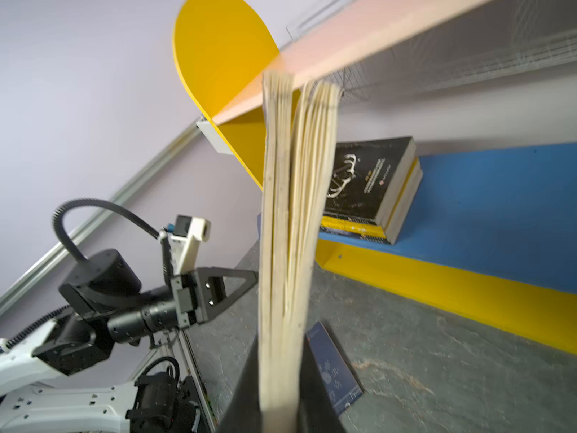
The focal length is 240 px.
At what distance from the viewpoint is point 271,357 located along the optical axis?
0.214 feet

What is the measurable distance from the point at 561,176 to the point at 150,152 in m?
0.80

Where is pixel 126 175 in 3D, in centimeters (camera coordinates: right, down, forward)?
(-43.3, -10.3, 62.5)

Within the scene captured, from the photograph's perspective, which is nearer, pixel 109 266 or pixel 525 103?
pixel 109 266

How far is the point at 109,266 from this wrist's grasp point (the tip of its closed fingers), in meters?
0.28

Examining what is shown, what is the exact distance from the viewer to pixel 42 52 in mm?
496

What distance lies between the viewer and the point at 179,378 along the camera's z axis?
0.62 metres

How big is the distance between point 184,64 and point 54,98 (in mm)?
422

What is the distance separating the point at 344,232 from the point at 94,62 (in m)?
0.68

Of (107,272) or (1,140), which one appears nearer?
(107,272)

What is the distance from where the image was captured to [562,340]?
31.6 centimetres

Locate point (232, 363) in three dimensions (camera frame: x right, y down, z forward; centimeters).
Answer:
(-13.3, 32.1, 56.9)

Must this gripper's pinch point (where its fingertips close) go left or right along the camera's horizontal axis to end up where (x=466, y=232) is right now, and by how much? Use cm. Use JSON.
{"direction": "right", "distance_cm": 23.5}

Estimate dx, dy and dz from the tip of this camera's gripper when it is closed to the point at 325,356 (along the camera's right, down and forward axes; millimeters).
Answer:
(72, 192, 359)

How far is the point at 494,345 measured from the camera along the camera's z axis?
1.164ft

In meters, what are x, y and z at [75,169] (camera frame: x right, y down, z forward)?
(-0.521, -0.108, 0.564)

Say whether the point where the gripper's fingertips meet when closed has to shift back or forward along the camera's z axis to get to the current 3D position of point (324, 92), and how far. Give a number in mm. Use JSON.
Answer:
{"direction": "back", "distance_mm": 27}

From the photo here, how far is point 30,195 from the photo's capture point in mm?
528

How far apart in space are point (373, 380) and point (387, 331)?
0.08 m

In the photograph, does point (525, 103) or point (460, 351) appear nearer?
point (460, 351)

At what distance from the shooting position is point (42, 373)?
0.996 feet

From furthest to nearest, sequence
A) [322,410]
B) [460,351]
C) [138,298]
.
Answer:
[460,351]
[138,298]
[322,410]

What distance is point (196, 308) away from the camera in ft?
1.02

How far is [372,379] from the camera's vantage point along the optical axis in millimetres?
404

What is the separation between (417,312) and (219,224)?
0.58m

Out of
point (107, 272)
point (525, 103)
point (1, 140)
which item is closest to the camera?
point (107, 272)

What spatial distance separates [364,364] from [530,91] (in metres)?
0.51
